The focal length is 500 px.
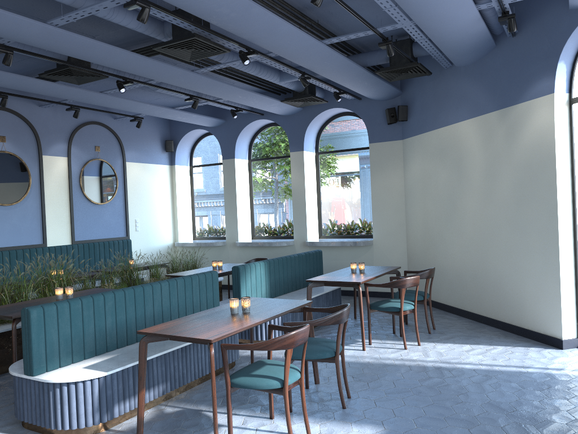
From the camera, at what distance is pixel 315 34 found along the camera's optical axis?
6446 mm

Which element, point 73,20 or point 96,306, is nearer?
point 96,306

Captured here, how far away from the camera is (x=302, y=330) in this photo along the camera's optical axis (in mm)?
3337

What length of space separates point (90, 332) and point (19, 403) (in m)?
0.69

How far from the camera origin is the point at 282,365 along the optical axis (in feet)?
11.7

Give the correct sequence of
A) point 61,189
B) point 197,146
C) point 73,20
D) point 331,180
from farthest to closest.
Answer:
1. point 197,146
2. point 331,180
3. point 61,189
4. point 73,20

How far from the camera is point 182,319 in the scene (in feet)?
13.1

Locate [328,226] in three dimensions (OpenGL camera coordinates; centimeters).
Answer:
(77, -18, -971)

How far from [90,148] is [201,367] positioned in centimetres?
600

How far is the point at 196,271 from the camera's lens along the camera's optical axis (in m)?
7.26

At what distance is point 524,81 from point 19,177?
740 cm

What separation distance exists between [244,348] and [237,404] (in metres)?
1.11

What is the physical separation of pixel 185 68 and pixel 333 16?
2862mm

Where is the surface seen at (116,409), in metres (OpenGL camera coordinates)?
(-1.30, -1.45, -3.77)

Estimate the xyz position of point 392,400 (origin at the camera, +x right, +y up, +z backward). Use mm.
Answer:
(837, -1492, -4065)

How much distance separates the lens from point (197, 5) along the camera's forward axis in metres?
4.33

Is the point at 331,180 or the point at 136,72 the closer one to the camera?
the point at 136,72

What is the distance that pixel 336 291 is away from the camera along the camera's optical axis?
7216 millimetres

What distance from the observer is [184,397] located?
434 centimetres

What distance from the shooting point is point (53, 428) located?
3.60 m

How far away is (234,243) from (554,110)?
6552 mm

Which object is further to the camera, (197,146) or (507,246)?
(197,146)

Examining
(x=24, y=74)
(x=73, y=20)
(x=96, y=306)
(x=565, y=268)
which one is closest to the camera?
(x=96, y=306)
